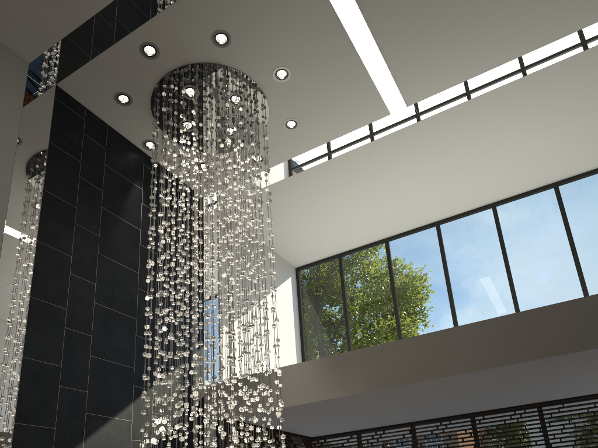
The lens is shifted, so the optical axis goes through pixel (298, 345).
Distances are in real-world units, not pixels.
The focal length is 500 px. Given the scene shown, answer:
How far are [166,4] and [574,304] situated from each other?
4569mm

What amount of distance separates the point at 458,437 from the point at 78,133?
6.01m

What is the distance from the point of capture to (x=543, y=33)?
500 cm

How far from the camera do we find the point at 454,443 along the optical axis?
7028 millimetres

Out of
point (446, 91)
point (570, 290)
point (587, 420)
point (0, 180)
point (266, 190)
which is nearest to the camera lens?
point (0, 180)

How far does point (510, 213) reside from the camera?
24.8ft

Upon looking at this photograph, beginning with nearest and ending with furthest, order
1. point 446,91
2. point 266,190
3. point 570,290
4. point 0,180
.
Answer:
1. point 0,180
2. point 266,190
3. point 446,91
4. point 570,290

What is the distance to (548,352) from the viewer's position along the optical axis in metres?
4.65

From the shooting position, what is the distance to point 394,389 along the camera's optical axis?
544cm

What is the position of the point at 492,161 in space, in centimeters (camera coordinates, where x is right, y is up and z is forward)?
(260, 248, 679)

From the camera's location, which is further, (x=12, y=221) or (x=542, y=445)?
(x=542, y=445)

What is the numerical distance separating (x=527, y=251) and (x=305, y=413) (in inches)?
159

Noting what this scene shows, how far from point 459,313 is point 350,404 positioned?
2.66m

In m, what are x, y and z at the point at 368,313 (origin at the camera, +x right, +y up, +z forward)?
(1.14, 0.52, 8.32)

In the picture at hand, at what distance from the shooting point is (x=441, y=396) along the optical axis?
5894 millimetres

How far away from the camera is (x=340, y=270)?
8781 millimetres

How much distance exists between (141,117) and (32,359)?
307 centimetres

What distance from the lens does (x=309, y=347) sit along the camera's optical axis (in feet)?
28.6

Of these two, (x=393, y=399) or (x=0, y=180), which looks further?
(x=393, y=399)

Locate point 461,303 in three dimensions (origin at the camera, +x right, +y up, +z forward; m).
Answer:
(2.45, 0.62, 7.57)

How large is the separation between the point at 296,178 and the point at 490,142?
99.9 inches

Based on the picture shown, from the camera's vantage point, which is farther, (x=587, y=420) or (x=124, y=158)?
(x=587, y=420)

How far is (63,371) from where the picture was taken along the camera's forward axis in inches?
178
